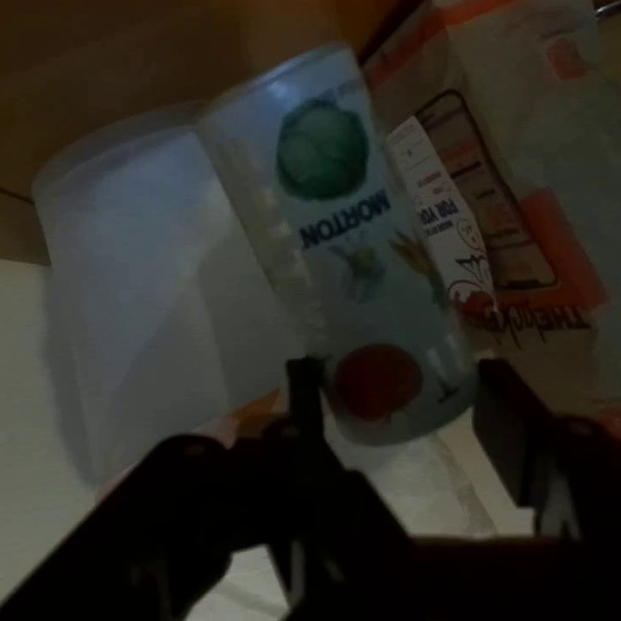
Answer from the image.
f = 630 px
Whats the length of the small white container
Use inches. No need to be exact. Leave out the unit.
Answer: 4
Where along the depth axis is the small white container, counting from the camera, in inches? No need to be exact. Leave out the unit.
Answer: 6
